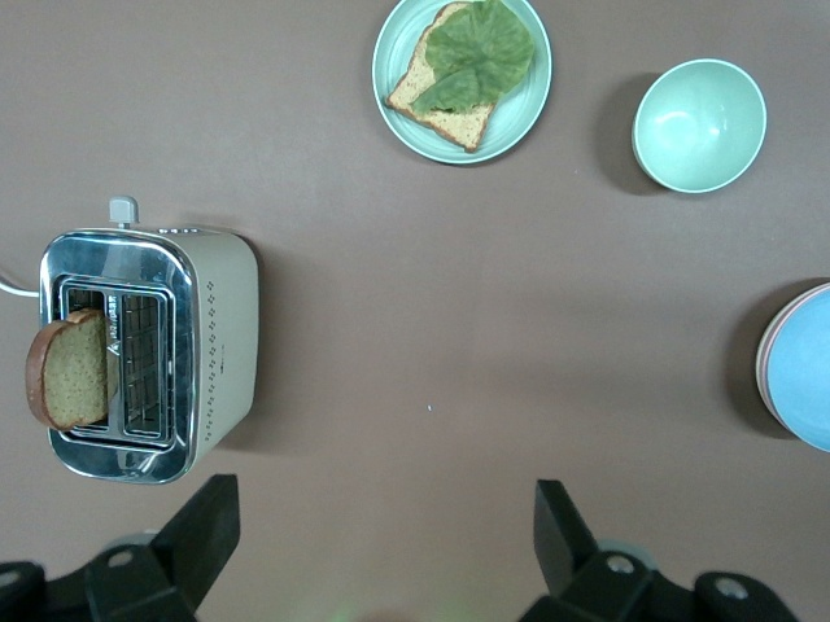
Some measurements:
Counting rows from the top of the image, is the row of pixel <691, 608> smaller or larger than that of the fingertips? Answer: The row number is larger for pixel <691, 608>.
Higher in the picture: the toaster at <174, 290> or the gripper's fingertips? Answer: In the picture, the toaster at <174, 290> appears higher than the gripper's fingertips.
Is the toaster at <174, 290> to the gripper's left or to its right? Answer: Left, that's it.
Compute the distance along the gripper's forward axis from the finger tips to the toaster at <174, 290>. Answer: 30.0 cm.
